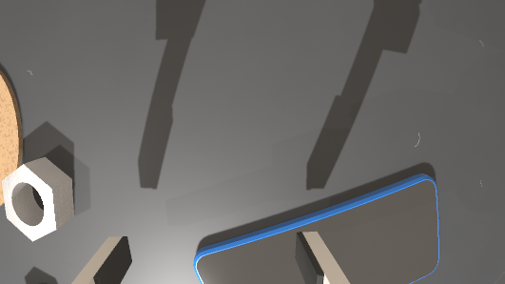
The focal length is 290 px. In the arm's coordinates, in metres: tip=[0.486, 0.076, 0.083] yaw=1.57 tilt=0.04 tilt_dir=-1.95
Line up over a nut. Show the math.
Nut: pixel (26, 203)
Where the gripper would land: (215, 224)
Error right in the image: about -0.113 m
Error up in the image: about 0.015 m
Image right, in the arm's axes = (cos(yaw), sin(yaw)) = (cos(1.57), sin(1.57)) = (0.001, 1.000)
Image up, in the arm's axes = (-sin(yaw), cos(yaw)) = (-1.000, 0.001)
Move = error right * image right + error up * image up = -0.113 * (0.001, 1.000) + 0.015 * (-1.000, 0.001) = (-0.015, -0.113) m
New position = tip + move = (0.486, 0.076) + (-0.015, -0.113) = (0.471, -0.037) m
Distance to move = sqrt((-0.015)^2 + (-0.113)^2) = 0.114 m
Lined up already (within 0.02 m)? 0.114 >= 0.02, so no
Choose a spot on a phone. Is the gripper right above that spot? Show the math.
Phone: pixel (358, 236)
Where the gripper would land: (215, 224)
Error right in the image: about 0.075 m
Error up in the image: about -0.006 m
Image right, in the arm's axes = (cos(yaw), sin(yaw)) = (cos(1.57), sin(1.57)) = (0.001, 1.000)
Image up, in the arm's axes = (-sin(yaw), cos(yaw)) = (-1.000, 0.001)
Move = error right * image right + error up * image up = 0.075 * (0.001, 1.000) + (-0.006) * (-1.000, 0.001) = (0.006, 0.075) m
New position = tip + move = (0.486, 0.076) + (0.006, 0.075) = (0.492, 0.151) m
Distance to move = sqrt(0.006^2 + 0.075^2) = 0.075 m
Lined up (within 0.02 m)? 0.075 >= 0.02, so no
